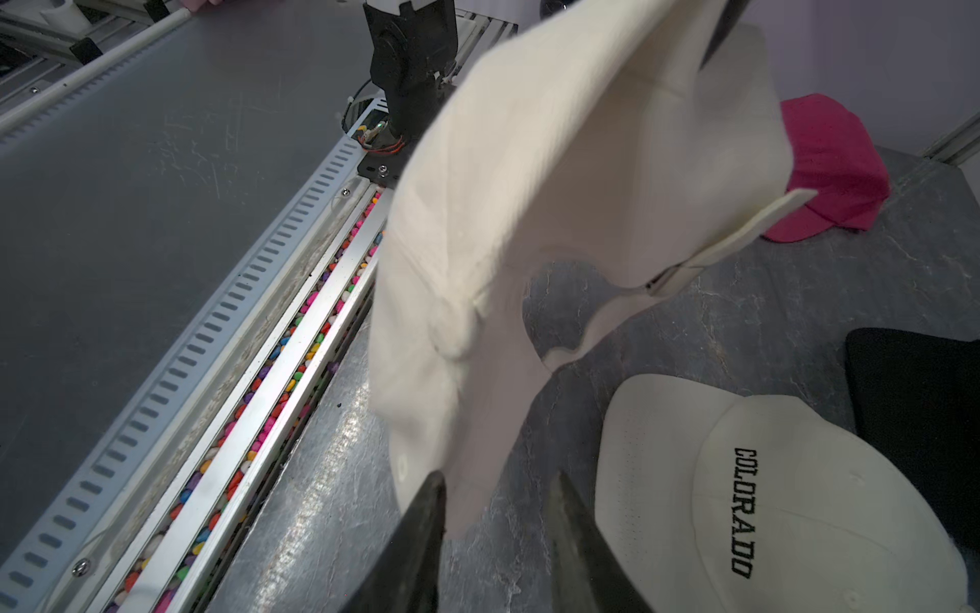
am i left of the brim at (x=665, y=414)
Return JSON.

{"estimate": true}

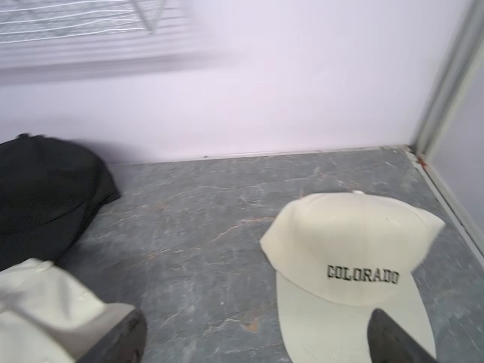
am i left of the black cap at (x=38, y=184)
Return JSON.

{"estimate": false}

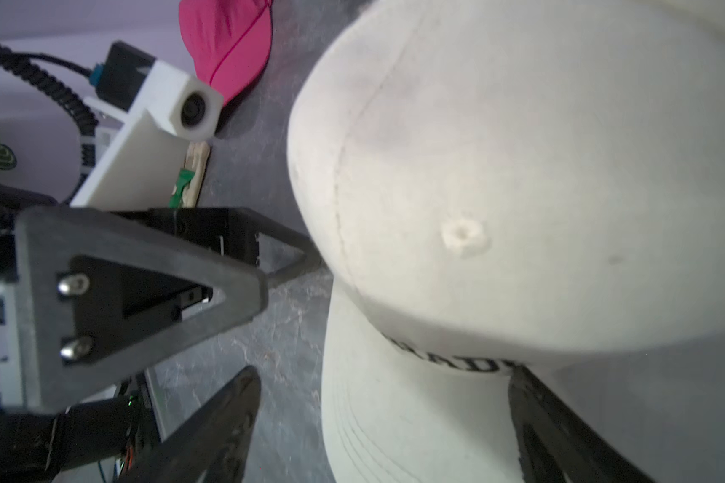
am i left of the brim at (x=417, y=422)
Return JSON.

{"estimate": true}

